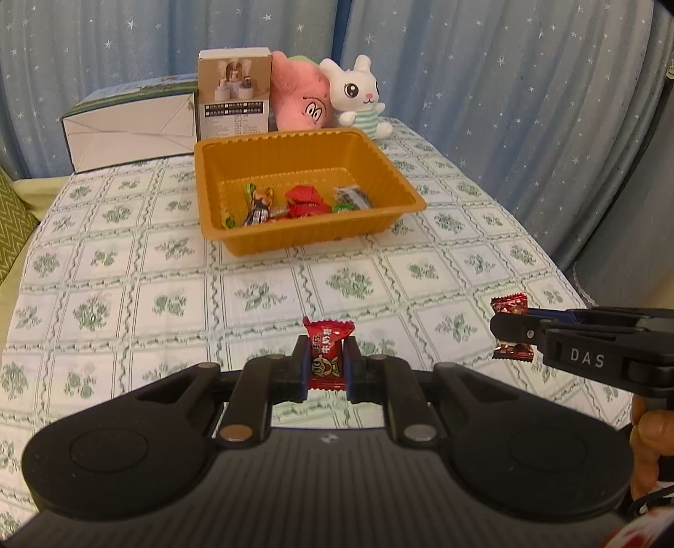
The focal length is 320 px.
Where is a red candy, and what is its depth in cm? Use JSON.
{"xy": [326, 335], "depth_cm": 15.1}
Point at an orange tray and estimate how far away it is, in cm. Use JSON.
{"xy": [324, 158], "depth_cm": 49.8}
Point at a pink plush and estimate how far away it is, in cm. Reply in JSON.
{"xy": [300, 90], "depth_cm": 53.8}
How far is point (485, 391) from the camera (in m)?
0.077
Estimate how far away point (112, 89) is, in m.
0.471
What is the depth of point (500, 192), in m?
1.071
